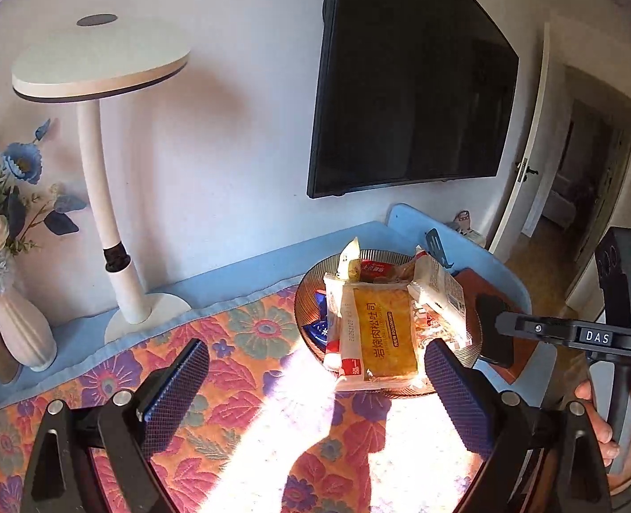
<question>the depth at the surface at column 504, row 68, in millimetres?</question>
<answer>602</answer>
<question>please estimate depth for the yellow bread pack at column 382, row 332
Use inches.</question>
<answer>11.0</answer>
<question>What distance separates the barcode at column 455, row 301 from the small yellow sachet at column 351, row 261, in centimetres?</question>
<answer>15.0</answer>
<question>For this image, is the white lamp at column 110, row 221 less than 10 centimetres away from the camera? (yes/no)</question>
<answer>no</answer>
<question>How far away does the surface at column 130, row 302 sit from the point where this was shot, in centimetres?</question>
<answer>33.2</answer>
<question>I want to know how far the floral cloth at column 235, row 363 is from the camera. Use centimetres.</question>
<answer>34.1</answer>
